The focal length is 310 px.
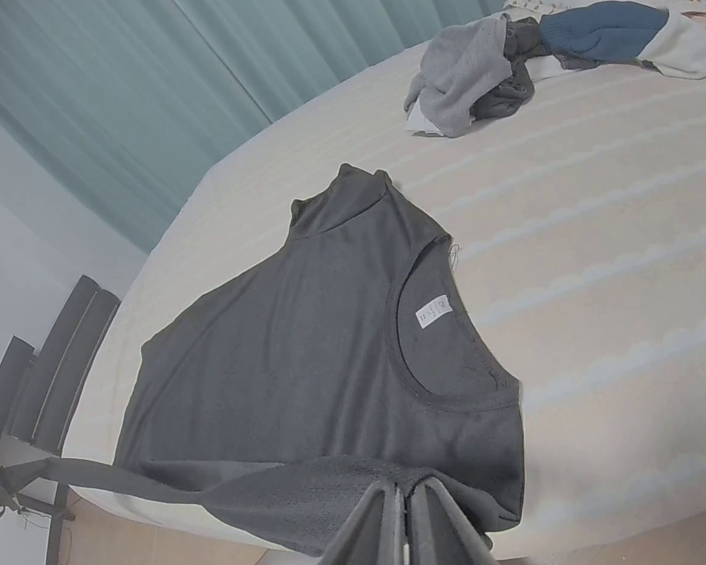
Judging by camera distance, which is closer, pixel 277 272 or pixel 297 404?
pixel 297 404

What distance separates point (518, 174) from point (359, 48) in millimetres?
1497

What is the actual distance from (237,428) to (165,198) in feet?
7.957

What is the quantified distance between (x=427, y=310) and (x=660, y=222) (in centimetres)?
22.5

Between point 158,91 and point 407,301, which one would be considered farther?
point 158,91

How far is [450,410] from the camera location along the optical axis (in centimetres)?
20.3

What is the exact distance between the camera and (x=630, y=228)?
204 mm

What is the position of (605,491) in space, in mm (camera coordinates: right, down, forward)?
(144, 120, 120)

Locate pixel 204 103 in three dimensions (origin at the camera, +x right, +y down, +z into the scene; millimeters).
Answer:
(-875, -1038, 1644)

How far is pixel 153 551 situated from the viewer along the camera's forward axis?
31.65 inches

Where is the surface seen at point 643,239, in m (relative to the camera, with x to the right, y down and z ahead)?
(0.235, -0.043, 0.192)

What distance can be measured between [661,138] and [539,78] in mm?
277

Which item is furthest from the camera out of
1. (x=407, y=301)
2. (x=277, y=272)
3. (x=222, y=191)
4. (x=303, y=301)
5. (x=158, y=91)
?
(x=158, y=91)

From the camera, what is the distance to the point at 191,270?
71.7 centimetres

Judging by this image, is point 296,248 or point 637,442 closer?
point 637,442

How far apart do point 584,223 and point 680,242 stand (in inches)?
3.38

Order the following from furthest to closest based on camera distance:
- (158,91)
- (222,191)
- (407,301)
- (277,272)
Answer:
(158,91) > (222,191) > (277,272) > (407,301)

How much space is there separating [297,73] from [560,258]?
5.657 ft

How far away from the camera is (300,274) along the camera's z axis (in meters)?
0.411

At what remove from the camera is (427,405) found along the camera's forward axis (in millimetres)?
213

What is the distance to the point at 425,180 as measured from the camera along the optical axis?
400mm

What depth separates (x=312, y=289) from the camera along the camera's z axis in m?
0.380

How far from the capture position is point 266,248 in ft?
1.736
